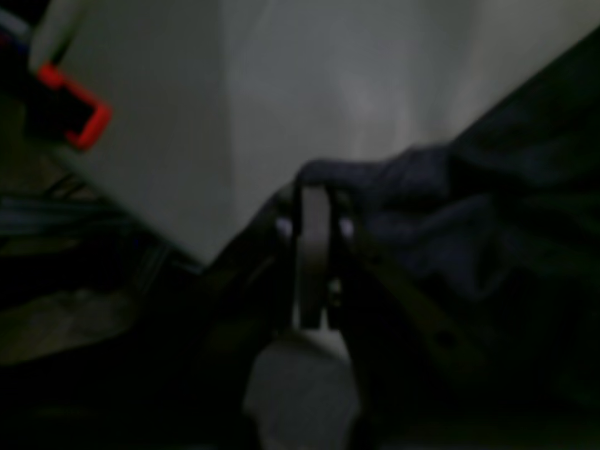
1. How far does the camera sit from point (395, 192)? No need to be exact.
Looks like 17 cm.
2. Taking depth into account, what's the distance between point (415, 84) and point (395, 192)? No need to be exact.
Best guess: 6 cm.
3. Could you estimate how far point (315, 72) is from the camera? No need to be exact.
Somewhere near 20 cm.
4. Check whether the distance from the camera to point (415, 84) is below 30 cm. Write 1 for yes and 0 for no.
1
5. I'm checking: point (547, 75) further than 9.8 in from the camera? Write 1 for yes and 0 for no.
0
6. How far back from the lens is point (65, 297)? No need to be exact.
It's about 106 cm away.
